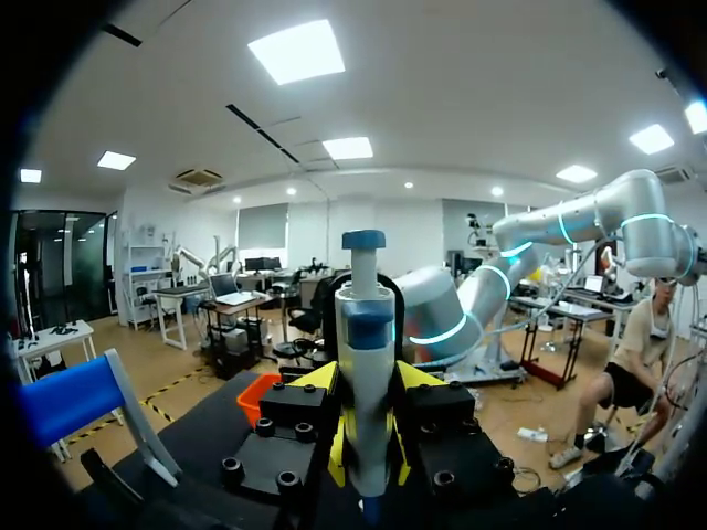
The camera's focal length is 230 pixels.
distance from camera to pixel (234, 257)?
[A] 1.71 m
[B] 3.03 m
B
I'd like to know the distance between pixel (317, 231) and pixel (514, 421).
[A] 2.43 m
[B] 5.14 m
B
Which one is more distant from the lens: pixel (328, 208) or pixel (514, 421)?
[A] pixel (328, 208)
[B] pixel (514, 421)
A
Which of pixel (317, 231) or pixel (302, 320) is the shorter distance from the camera?
[A] pixel (302, 320)
[B] pixel (317, 231)
A
How far would I have to move to get from pixel (497, 188) to pixel (234, 257) in a straight line?
[A] 4.71 m
[B] 1.29 m
[C] 2.47 m
[D] 0.68 m
A
depth from camera for pixel (295, 168)
[A] 5.75 m
[B] 3.49 m
B
What's the distance to pixel (497, 188) from the camera position?
[A] 3.75 m
[B] 1.82 m
A
I want to know how far pixel (295, 168) is from pixel (328, 208).
[A] 1.28 m
[B] 1.82 m
B
